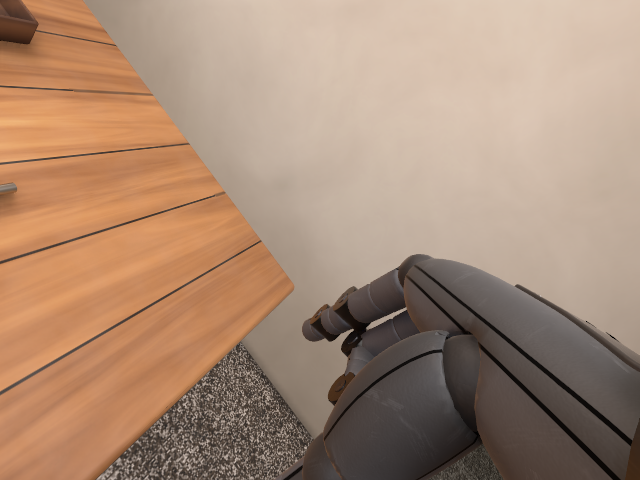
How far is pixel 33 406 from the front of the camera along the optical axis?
0.30 meters

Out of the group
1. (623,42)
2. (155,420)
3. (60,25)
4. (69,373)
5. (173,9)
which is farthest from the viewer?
(173,9)

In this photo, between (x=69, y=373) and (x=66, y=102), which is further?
(x=66, y=102)

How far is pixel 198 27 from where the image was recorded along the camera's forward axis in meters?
1.14

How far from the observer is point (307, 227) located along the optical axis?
120.4 centimetres

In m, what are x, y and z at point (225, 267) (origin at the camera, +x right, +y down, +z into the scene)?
(-0.134, 0.039, 0.537)

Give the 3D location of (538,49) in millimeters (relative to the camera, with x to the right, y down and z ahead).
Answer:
(491, -428, 851)

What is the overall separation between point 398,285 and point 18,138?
470 mm

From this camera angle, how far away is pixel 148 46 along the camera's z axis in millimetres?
1225

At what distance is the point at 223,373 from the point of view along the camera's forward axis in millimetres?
1338

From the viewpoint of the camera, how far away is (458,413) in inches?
2.81

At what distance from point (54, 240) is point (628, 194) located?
43.07 inches

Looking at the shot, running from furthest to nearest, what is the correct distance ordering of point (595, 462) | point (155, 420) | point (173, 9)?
1. point (173, 9)
2. point (155, 420)
3. point (595, 462)

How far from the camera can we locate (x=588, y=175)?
2.907 ft

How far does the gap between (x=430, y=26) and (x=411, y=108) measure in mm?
190

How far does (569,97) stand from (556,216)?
0.28m

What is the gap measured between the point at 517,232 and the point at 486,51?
0.45 metres

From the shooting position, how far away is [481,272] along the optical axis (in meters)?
0.10

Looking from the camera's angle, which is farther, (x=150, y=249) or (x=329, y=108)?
(x=329, y=108)

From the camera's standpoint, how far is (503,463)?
0.06m

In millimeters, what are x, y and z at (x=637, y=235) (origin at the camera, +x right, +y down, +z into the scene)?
(742, -11, 885)

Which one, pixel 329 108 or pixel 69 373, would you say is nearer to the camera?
pixel 69 373

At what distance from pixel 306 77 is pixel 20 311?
3.045ft
